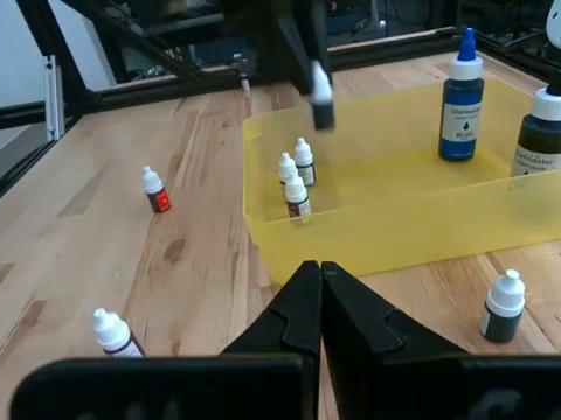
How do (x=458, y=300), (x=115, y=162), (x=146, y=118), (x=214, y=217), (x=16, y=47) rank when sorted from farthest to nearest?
(x=16, y=47) → (x=146, y=118) → (x=115, y=162) → (x=214, y=217) → (x=458, y=300)

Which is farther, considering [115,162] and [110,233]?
[115,162]

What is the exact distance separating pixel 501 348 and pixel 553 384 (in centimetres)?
21.2

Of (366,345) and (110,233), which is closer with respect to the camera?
(366,345)

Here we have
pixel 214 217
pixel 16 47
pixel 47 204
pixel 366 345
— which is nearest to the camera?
pixel 366 345

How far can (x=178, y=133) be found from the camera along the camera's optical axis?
0.57 meters

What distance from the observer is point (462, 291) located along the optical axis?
0.25 meters

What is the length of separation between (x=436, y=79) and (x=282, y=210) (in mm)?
393

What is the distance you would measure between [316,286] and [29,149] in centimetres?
67.6

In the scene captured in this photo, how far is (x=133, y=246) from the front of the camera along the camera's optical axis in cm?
35.5

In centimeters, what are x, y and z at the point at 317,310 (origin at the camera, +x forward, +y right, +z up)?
(7.4, 0.7, -2.0)

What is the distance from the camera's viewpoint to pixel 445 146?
37.8cm

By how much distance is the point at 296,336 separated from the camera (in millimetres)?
63

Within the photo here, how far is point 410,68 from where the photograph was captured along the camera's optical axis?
0.66 metres

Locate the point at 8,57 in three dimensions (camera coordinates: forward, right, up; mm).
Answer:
(1023, -733, 411)

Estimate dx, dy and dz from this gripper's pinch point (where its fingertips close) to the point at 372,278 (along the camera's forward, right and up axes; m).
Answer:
(0.164, 0.054, -0.030)

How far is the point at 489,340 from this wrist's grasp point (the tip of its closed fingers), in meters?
0.16

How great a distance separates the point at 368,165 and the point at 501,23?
1.671ft

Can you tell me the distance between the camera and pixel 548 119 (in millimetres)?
251

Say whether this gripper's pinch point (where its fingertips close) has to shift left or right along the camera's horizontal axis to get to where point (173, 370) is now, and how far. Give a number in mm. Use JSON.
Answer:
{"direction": "left", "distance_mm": 21}

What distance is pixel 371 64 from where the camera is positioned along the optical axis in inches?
27.99

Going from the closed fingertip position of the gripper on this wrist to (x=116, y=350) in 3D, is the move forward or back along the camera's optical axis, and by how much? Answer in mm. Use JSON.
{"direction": "forward", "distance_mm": 119}

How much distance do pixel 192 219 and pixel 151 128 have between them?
0.29 metres

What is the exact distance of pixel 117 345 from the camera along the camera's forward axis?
22.5 centimetres

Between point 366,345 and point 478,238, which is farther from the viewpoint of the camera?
point 478,238

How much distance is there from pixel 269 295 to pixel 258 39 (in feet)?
0.60

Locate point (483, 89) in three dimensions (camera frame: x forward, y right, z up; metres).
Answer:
(0.344, 0.184, 0.110)
